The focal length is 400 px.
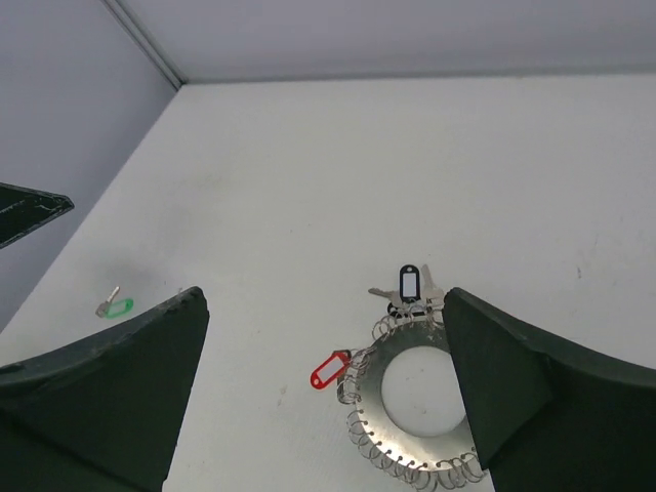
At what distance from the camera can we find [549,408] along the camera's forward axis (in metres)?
0.079

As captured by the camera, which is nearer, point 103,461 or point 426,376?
point 103,461

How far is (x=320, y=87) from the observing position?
0.696 m

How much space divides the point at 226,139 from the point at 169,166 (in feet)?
0.399

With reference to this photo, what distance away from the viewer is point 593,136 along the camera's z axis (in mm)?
460

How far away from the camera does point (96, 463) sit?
0.078 meters

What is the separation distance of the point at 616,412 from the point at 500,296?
37.1 cm

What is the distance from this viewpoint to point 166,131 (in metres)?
0.808

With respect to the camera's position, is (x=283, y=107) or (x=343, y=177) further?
(x=283, y=107)

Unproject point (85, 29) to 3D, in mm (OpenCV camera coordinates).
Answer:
(-462, -416, 747)

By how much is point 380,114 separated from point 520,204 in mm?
259

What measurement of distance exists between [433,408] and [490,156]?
311 millimetres

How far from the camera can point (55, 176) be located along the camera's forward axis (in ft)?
2.460

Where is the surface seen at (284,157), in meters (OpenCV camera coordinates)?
(-0.072, -0.146, 0.635)

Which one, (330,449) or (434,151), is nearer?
(330,449)

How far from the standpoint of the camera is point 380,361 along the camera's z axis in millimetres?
417

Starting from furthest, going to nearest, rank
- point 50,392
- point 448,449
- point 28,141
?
1. point 28,141
2. point 448,449
3. point 50,392

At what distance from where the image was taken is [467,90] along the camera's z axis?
0.565m

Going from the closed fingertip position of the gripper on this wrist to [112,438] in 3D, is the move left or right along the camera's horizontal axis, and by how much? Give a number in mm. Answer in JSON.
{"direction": "left", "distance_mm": 45}

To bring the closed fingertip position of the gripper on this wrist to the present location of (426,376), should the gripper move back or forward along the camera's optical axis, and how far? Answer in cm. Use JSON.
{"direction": "forward", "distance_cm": 24.4}

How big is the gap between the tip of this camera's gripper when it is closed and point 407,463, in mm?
287

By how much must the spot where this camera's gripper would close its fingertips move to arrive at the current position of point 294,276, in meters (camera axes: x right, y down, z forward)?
(-0.043, 0.018, 0.364)

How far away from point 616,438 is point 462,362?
0.223 ft

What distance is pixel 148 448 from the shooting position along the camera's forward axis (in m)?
0.100

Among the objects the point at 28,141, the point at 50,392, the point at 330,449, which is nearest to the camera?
the point at 50,392

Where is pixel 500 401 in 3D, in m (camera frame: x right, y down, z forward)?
(0.043, 0.039, 0.101)

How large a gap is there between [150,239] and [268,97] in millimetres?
331
